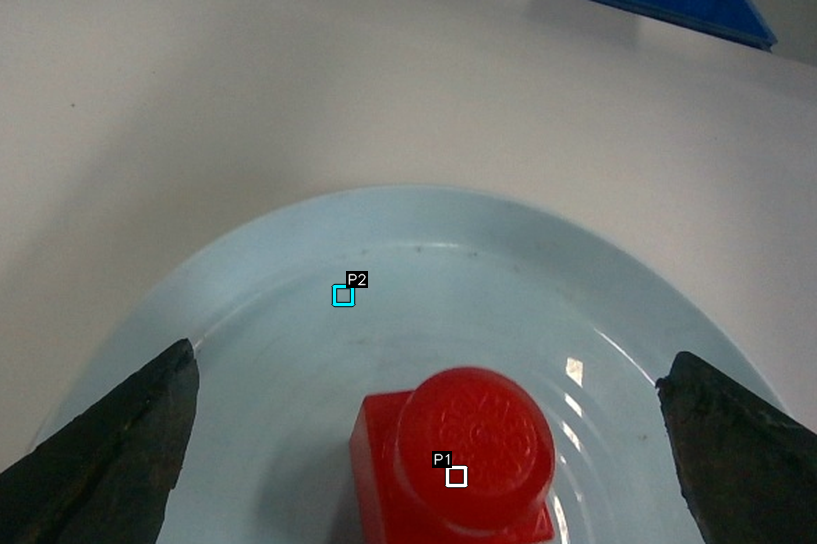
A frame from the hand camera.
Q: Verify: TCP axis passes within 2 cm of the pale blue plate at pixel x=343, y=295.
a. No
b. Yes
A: a
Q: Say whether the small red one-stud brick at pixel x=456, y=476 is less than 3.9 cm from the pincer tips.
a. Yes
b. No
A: a
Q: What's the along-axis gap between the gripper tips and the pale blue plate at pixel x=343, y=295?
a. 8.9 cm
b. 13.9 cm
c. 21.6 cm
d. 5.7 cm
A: d
